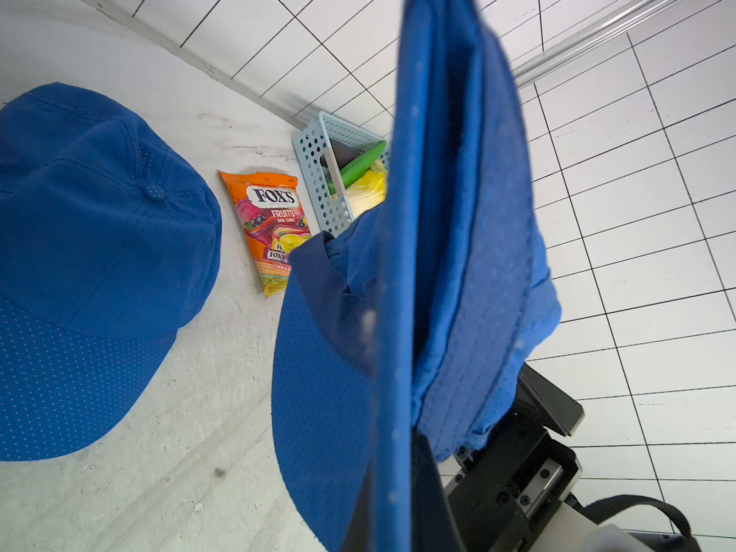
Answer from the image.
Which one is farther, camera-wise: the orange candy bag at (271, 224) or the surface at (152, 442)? the orange candy bag at (271, 224)
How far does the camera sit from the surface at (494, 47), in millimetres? 68 mm
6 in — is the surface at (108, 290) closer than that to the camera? no
